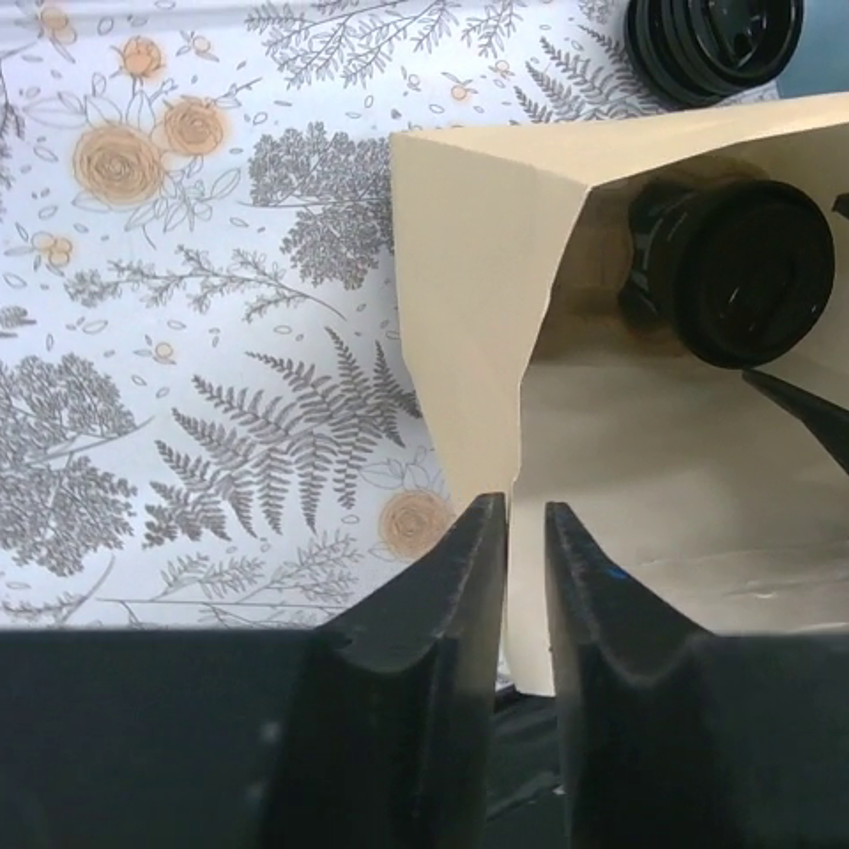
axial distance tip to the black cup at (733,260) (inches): 6
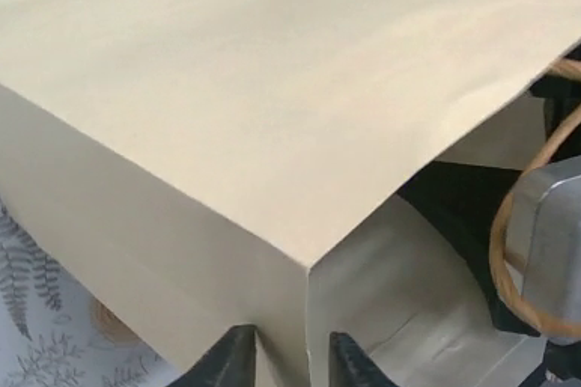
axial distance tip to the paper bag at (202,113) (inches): 2
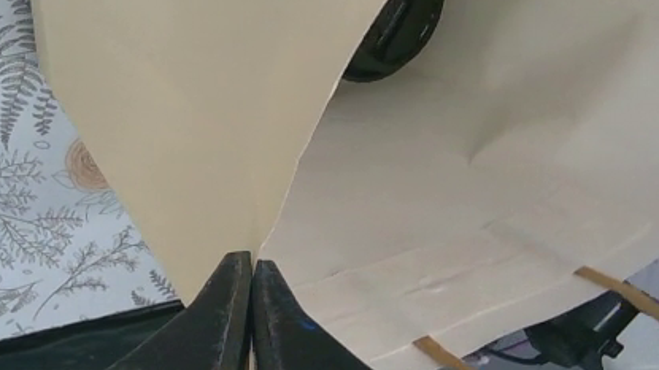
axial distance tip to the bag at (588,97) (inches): 5
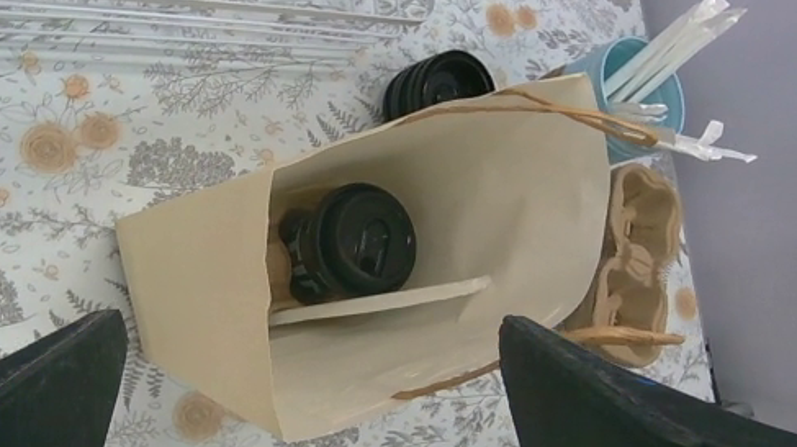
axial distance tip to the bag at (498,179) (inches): 9
